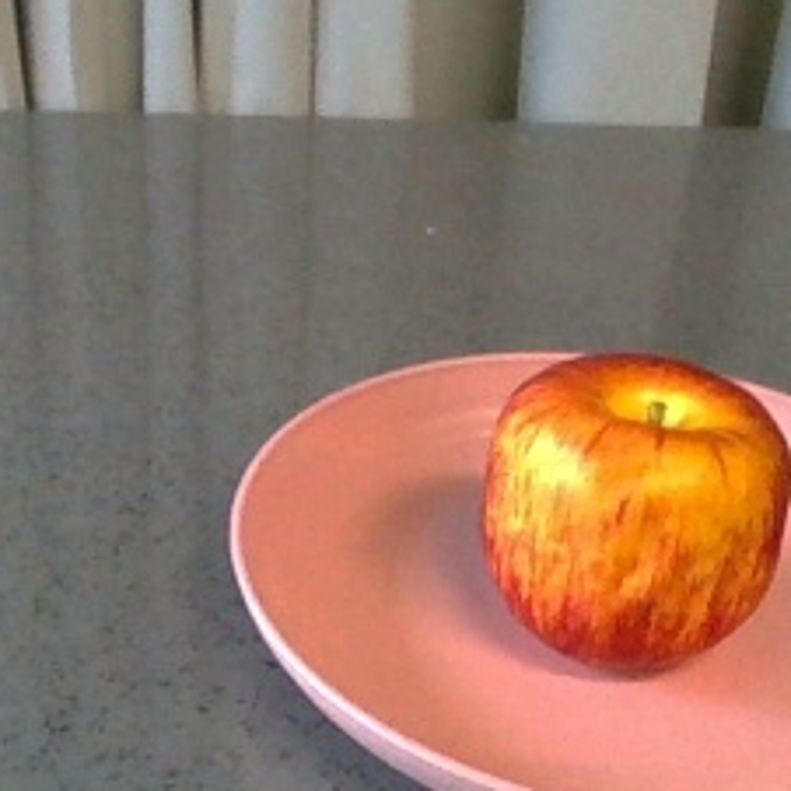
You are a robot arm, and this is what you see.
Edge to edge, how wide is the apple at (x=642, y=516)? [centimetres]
Probably around 6.6 centimetres.
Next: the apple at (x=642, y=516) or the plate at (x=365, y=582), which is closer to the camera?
The apple is closer to the camera.
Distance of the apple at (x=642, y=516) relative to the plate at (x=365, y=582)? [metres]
roughly 0.085 metres
